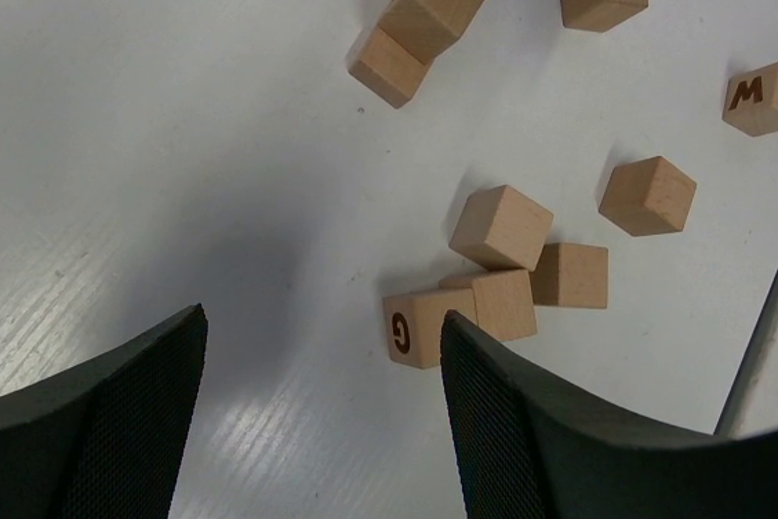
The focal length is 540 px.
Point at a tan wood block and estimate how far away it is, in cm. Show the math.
Pixel: (755, 94)
Opposite edges: (753, 71), (753, 135)
Size in pixels = 135 − 71 = 64 px
Physical size ≈ 4.0 cm
Depth = focal length × physical size ÷ size in pixels = 540 × 4.0 ÷ 64 = 33.8 cm
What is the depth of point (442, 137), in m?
0.26
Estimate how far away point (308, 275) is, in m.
0.23
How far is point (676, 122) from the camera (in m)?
0.32
